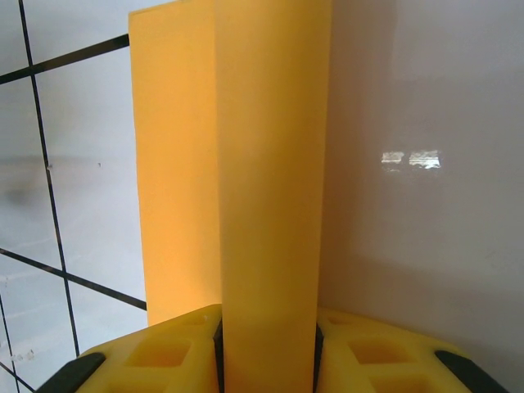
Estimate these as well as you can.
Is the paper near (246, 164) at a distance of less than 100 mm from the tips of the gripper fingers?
yes
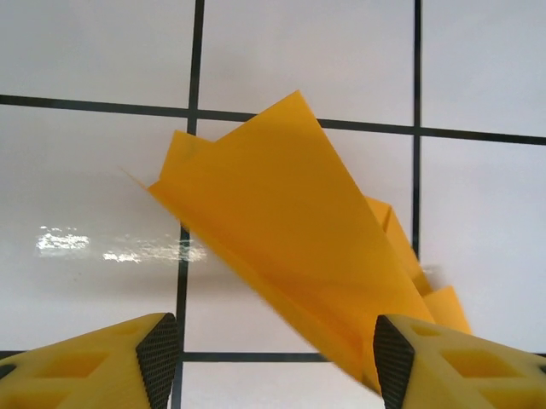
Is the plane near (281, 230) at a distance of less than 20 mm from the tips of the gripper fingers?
no
